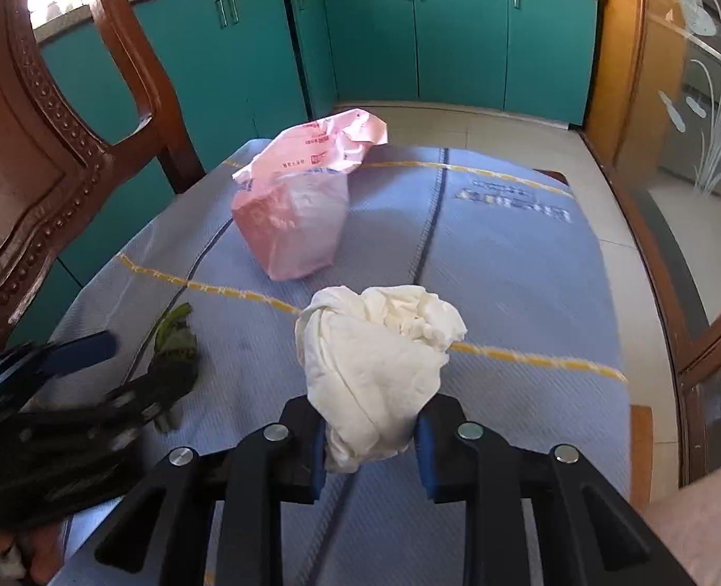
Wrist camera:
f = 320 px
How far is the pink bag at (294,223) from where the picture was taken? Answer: 0.16 meters
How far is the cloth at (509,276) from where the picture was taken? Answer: 0.18 meters
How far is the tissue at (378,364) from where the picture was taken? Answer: 0.09 meters
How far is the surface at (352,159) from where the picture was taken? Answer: 0.24 meters
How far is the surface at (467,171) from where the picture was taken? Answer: 0.24 meters
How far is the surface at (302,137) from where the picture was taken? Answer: 0.24 meters
